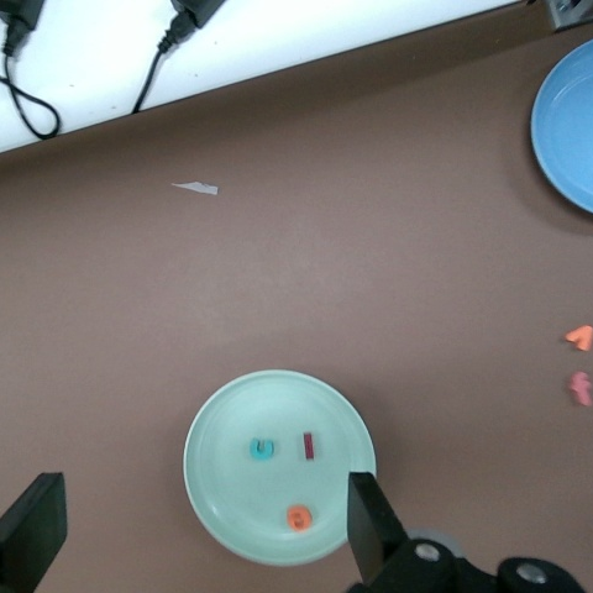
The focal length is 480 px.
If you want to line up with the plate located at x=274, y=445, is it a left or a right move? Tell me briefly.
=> Right, as far as I can tell.
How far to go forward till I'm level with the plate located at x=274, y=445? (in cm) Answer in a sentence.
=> The plate located at x=274, y=445 is 33.8 cm ahead.
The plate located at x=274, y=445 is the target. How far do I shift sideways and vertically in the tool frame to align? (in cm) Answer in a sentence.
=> Shift 4.8 cm right and 12.1 cm down.
